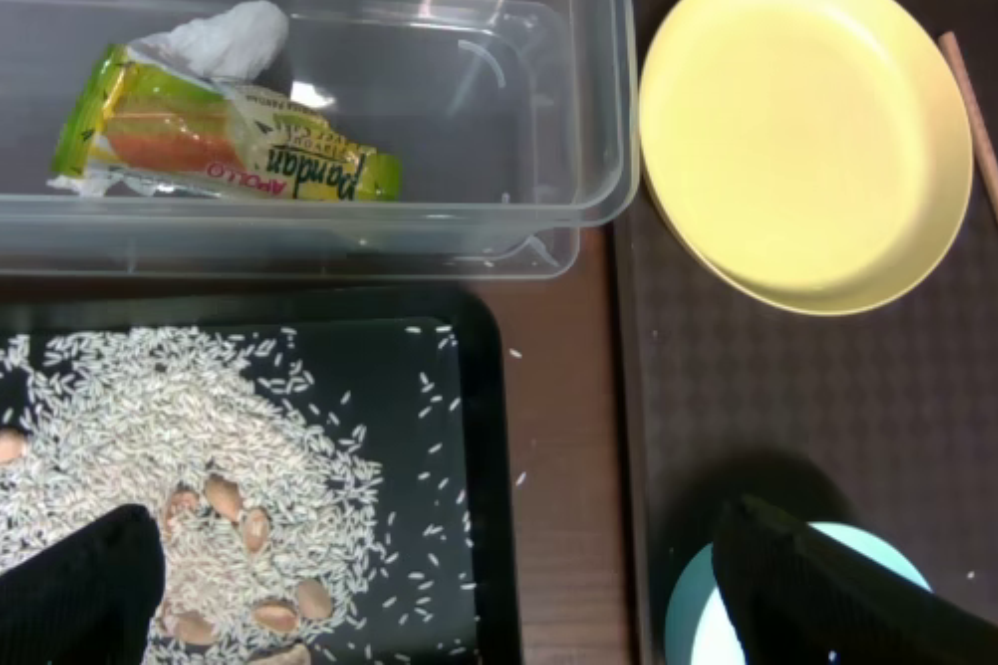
For a straight-on approach to the yellow plate at (805,134), shift the end effector 200 millimetres right and 5 millimetres up.
For a straight-on approach to the light blue bowl at (698,628), shift the end effector 117 millimetres right and 177 millimetres down.
The forward distance from the fingertips along the approach axis to the yellow plate at (805,134) is 278 millimetres.
